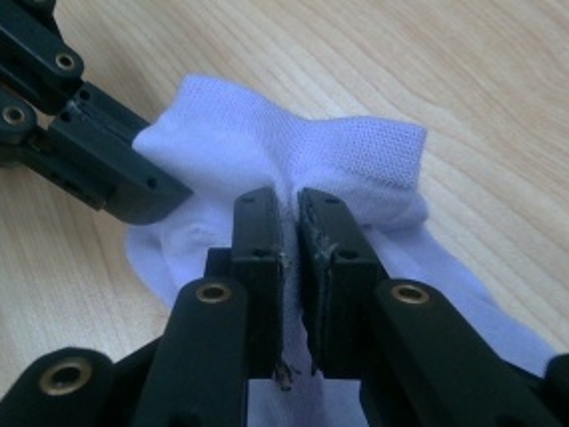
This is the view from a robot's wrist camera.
depth from camera for point (92, 310) Answer: Approximately 14.4 cm.
i need the depth for point (220, 324) Answer: Approximately 6.2 cm.
i need the depth for point (84, 116) Answer: Approximately 10.6 cm.
How much greater is the camera distance to point (124, 96) than to point (16, 362)? Answer: Approximately 4.9 cm.
Could you check if point (210, 236) is closer to the camera than 6 cm? Answer: No.
Along the viewing direction, how far away is point (200, 192)? Answer: Approximately 9.8 cm.
